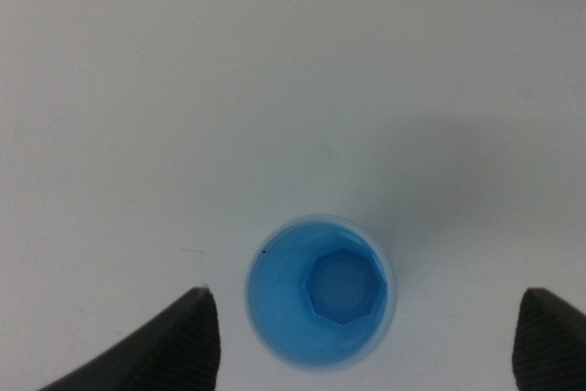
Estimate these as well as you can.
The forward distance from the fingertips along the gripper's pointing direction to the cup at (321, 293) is 163 millimetres.
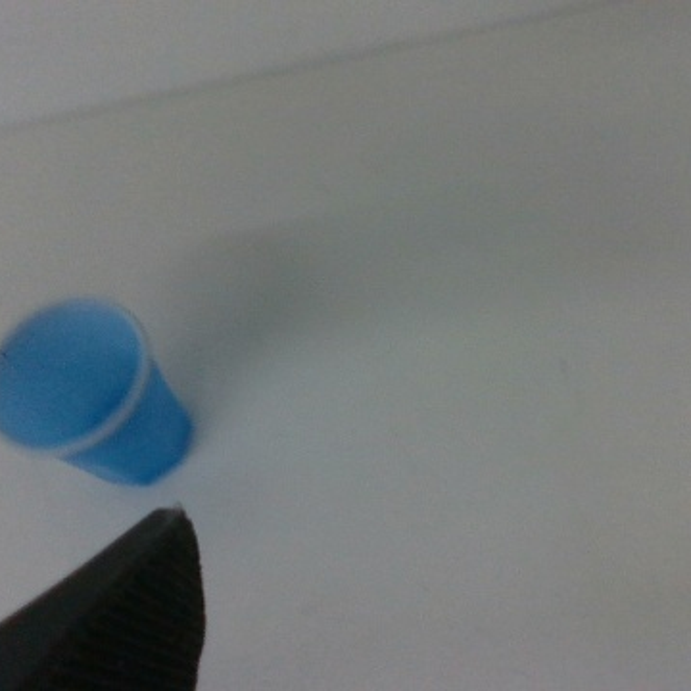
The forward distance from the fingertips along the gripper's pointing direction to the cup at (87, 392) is 281 millimetres.
